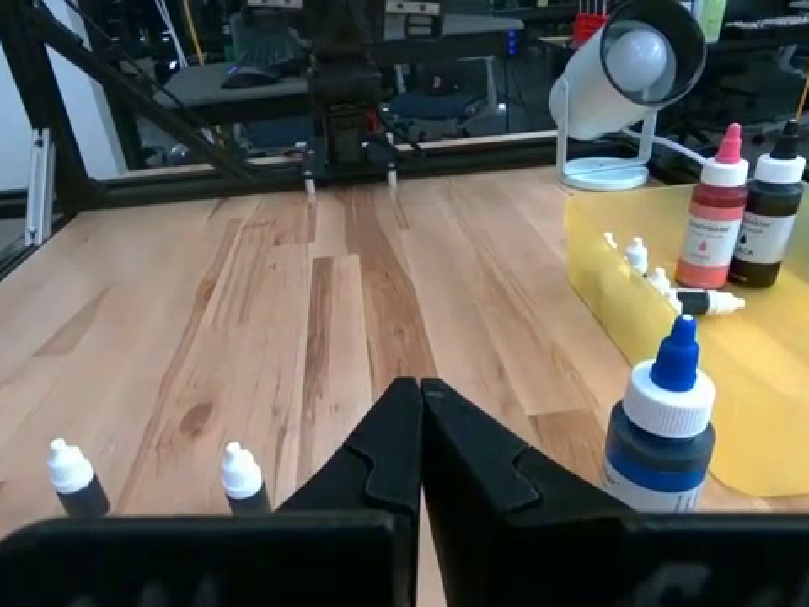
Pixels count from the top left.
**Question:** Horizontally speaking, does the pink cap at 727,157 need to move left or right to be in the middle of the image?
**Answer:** Left.

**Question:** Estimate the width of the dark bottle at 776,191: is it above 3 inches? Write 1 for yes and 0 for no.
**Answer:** 0

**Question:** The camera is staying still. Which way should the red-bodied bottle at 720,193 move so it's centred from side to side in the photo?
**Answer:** Left.

